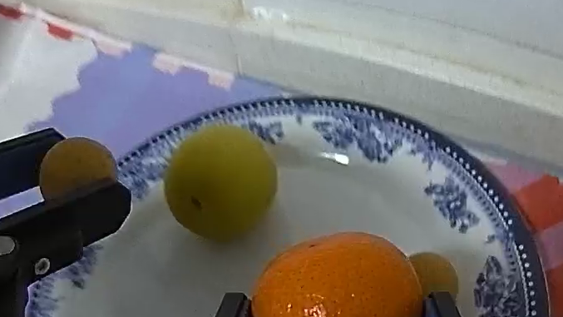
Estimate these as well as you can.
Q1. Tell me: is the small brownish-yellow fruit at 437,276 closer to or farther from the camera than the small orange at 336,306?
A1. Farther.

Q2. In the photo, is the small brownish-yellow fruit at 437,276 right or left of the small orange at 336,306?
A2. Right.

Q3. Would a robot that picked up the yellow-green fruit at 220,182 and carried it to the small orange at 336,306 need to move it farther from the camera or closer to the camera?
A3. Closer.

